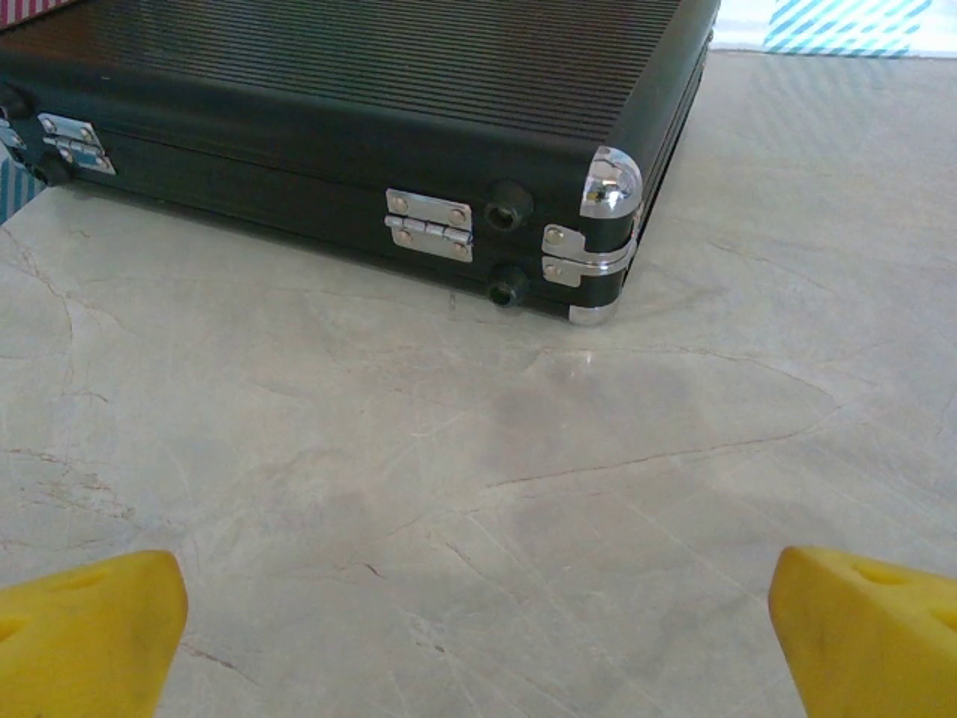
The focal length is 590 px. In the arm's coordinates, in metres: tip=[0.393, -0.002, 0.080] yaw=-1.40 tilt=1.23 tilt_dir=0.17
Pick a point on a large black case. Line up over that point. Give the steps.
Large black case: at (483, 142)
Going straight down, the gripper lands at: (475, 697)
Offset right in the picture ≈ 0.004 m
Offset up in the picture ≈ 0.133 m
Picture right, in the arm's axes = (cos(yaw), sin(yaw)) = (cos(-1.40), sin(-1.40)) = (0.170, -0.985)
Picture up, in the arm's axes = (-sin(yaw), cos(yaw)) = (0.985, 0.170)
Move = offset right × picture right + offset up × picture up = 0.004 × (0.170, -0.985) + 0.133 × (0.985, 0.170) = (0.132, 0.019) m
Goal = tip + move = (0.393, -0.002) + (0.132, 0.019) = (0.525, 0.017) m
Length of the move = √(0.132² + 0.019²) = 0.133 m
Lined up before the move (within 0.02 m)? 0.133 ≥ 0.02, so no
